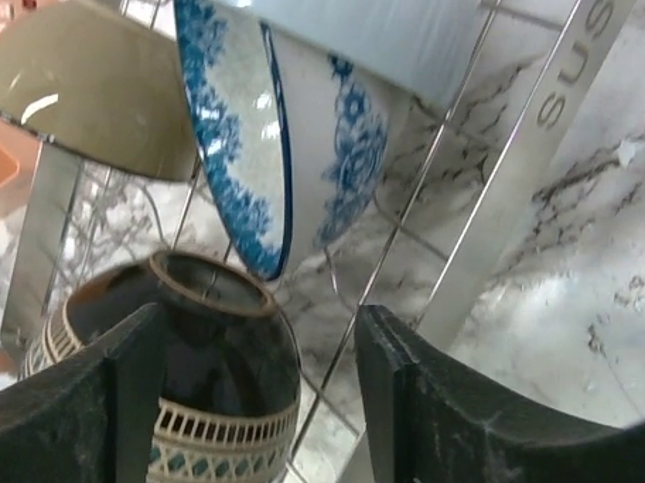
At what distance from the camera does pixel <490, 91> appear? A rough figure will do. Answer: About 9 inches
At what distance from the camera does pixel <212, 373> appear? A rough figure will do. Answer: About 7 inches
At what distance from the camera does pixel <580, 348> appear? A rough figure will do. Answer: About 8 inches
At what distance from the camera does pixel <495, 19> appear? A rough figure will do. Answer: About 9 inches
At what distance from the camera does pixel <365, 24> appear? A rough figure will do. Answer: About 5 inches
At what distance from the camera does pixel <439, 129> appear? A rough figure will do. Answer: About 10 inches
